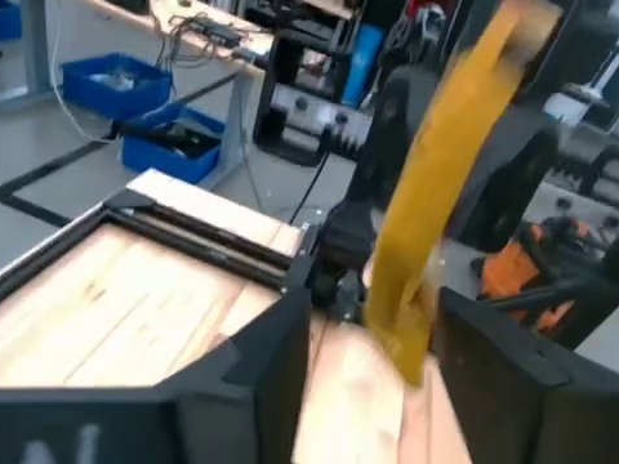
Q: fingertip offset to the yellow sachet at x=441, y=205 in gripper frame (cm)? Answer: For the tool tip to get to the yellow sachet at x=441, y=205, move it 1.4cm right, 2.9cm up and 0.4cm back.
